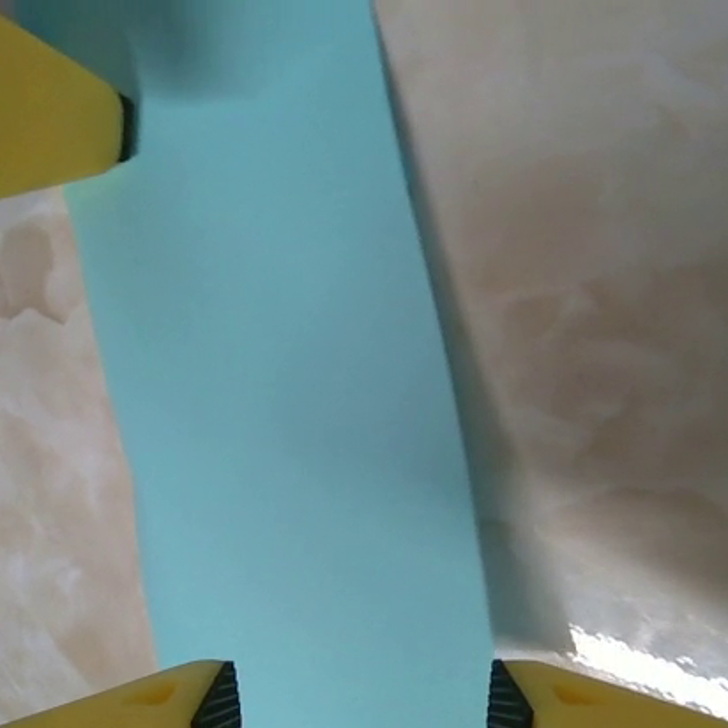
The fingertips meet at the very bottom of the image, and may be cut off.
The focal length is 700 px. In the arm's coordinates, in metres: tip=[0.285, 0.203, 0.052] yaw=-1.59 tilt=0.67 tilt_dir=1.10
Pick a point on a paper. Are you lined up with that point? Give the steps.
Paper: at (257, 273)
Going straight down, the gripper lands at: (499, 589)
Gap right in the picture ≈ -0.056 m
Gap up in the picture ≈ 0.058 m
Picture right, in the arm's axes = (cos(yaw), sin(yaw)) = (cos(-1.59), sin(-1.59)) = (-0.019, -1.000)
Picture up, in the arm's axes = (-sin(yaw), cos(yaw)) = (1.000, -0.019)
Move = gap right × picture right + gap up × picture up = -0.056 × (-0.019, -1.000) + 0.058 × (1.000, -0.019) = (0.059, 0.055) m
Goal = tip + move = (0.285, 0.203) + (0.059, 0.055) = (0.344, 0.258) m
Length of the move = √(0.059² + 0.055²) = 0.081 m
Lined up (within 0.02 m)? 0.081 ≥ 0.02, so no
